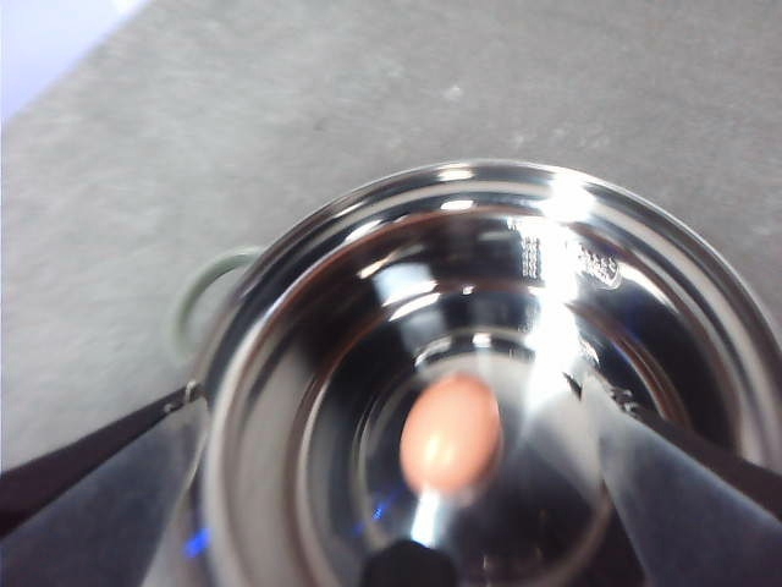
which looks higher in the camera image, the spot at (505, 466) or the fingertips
the fingertips

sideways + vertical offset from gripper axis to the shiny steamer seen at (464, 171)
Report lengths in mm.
29 mm to the right, 34 mm up

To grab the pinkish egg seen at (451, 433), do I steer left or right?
right

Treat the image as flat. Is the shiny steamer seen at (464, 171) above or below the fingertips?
above

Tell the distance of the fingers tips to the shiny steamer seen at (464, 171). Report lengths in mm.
140 mm

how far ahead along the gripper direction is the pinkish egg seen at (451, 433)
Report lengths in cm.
9.3 cm

